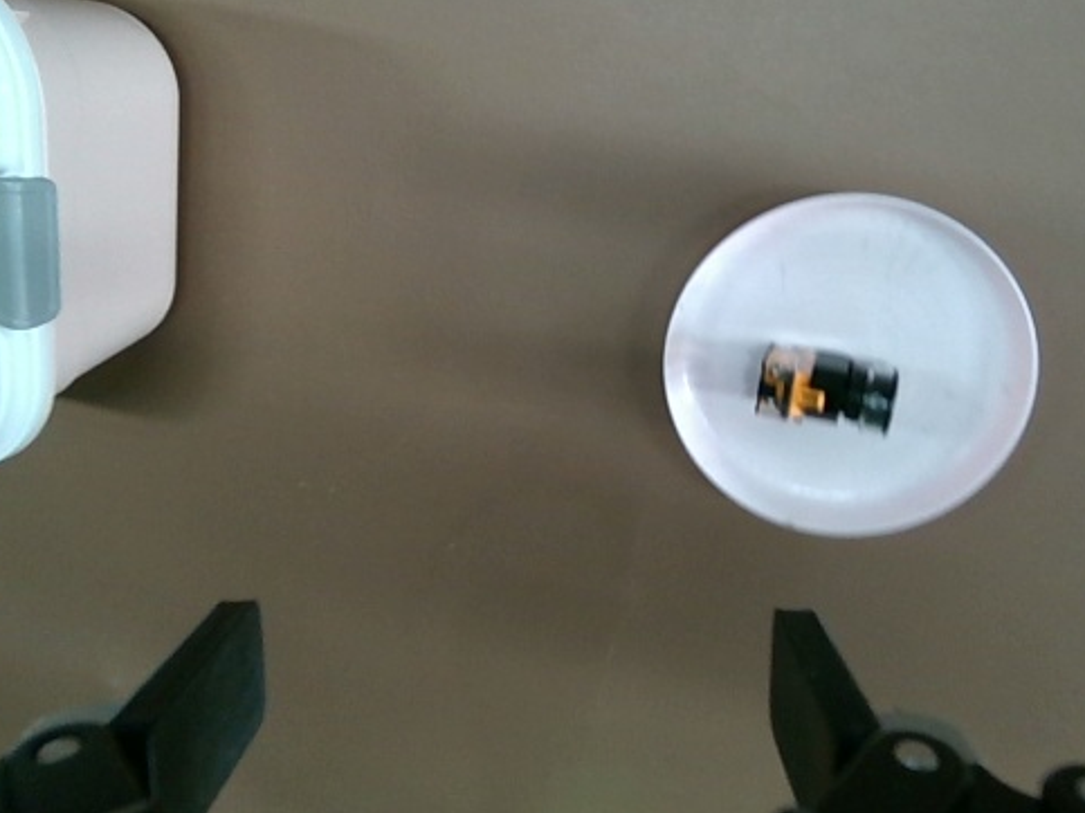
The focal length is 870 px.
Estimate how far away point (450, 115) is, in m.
0.468
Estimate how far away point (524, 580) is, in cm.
54.4
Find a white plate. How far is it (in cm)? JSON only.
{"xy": [874, 277], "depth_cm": 44.6}
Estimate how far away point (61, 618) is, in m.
0.634
